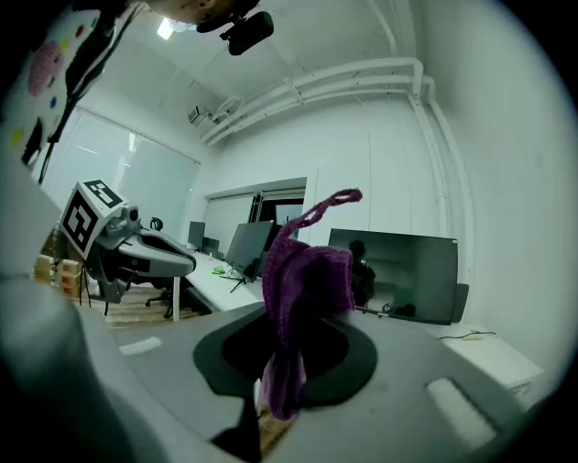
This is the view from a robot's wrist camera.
Query: Tell me the distance from the viewpoint to the spot at pixel <366, 152>. (in metres) Number only.
Result: 1.05
Query: How far apart, point to point, are the spot at pixel <170, 310> and the spot at pixel <210, 134>, in metres? Number only.
Result: 2.87
Query: For my depth test, please say which of the spot at pixel <220, 126> and the spot at pixel <178, 236> is the farther object.
Result: spot at pixel <178, 236>
Query: How far does the spot at pixel <391, 277> lie from the point of view of this shot, in metres? Number only.
Result: 0.50
Query: Depth of the spot at pixel <172, 205> from the viewer, in metres? Number only.
Result: 2.01
Query: Estimate the distance from the camera to the spot at pixel <210, 134>. (in metres) Number only.
Result: 2.02
Query: Need depth of the spot at pixel <170, 310> from the camera. (in metres) Number only.
Result: 1.29
